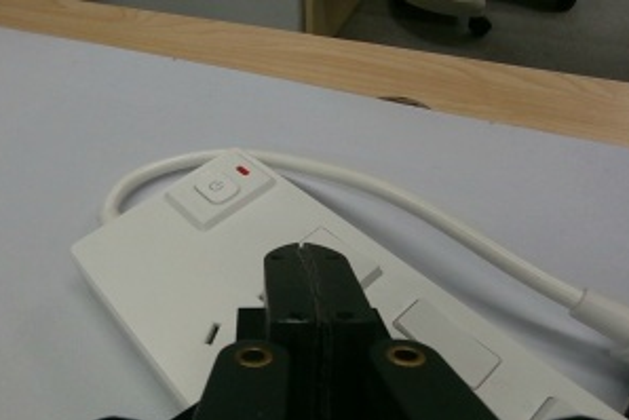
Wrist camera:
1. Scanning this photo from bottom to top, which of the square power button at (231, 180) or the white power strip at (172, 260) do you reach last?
the square power button
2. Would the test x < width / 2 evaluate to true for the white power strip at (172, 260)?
yes
